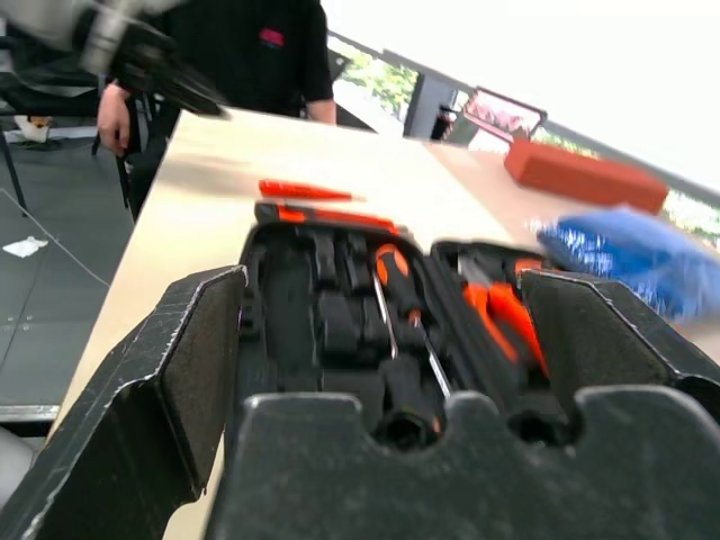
The depth of the surface at (200, 482) is 3 inches.
The surface at (488, 93) lies at roughly 41 inches from the camera.
Looking at the surface at (395, 203) and the surface at (154, 339), the camera sits closer to the surface at (154, 339).
The camera is separated from the surface at (538, 125) by 37 inches.
The surface at (266, 291) lies at a distance from the surface at (154, 339) of about 10 inches.
Ranking the surface at (612, 134) and the surface at (266, 291) by depth, the farther comes out as the surface at (612, 134).
